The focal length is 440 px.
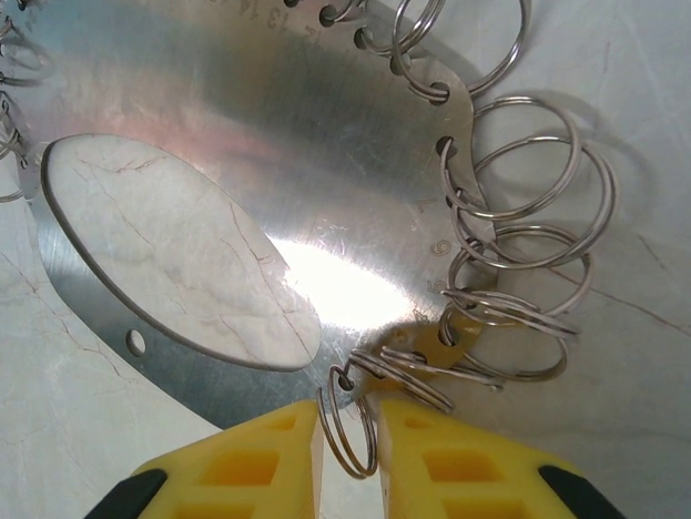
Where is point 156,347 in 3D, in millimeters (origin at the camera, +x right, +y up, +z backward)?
(-58, -27, -133)

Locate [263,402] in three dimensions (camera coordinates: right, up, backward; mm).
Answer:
(-22, -38, -116)

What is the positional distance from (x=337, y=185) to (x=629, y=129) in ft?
0.176

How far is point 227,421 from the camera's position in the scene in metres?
0.124

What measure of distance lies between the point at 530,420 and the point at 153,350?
10.7cm

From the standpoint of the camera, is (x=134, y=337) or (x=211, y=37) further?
(x=134, y=337)

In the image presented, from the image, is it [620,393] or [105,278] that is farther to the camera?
[105,278]

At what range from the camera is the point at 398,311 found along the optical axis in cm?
9.3

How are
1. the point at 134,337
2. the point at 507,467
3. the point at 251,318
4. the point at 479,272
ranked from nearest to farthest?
the point at 507,467
the point at 479,272
the point at 251,318
the point at 134,337

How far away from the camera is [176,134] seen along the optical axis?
0.374 feet

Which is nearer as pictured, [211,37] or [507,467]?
[507,467]

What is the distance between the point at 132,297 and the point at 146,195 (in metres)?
0.033

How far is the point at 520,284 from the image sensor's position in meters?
0.081

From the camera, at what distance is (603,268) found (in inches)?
2.94

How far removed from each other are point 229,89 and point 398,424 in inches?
3.30

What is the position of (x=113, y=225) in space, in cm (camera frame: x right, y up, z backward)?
(-7.1, 1.0, -13.3)

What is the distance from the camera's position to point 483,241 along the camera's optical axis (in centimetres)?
8.3

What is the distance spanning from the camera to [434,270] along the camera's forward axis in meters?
0.088

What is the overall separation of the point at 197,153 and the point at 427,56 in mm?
63

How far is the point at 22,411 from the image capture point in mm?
181

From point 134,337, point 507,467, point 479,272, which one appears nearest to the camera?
point 507,467

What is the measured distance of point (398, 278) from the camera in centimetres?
9.2

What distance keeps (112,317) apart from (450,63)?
12.5 centimetres
